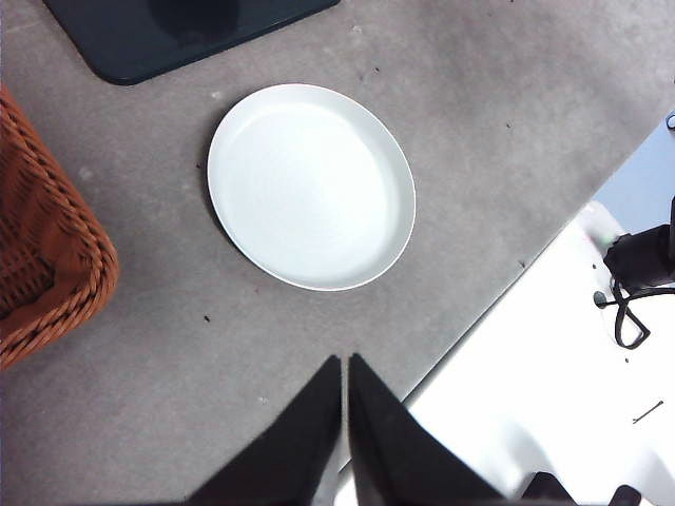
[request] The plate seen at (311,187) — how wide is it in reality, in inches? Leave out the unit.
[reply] 7.5
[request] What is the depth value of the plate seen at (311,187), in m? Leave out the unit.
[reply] 0.421
